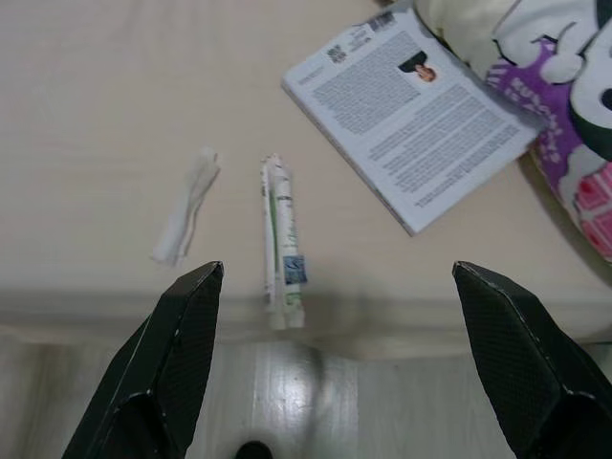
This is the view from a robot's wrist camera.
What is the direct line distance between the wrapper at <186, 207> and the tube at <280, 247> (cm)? About 9.7 cm.
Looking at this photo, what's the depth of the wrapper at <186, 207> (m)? I'd say 0.356 m.
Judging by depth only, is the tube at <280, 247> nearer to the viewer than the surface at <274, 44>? yes
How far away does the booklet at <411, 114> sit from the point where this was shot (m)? Around 0.364 m.
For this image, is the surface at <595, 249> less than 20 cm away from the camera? no
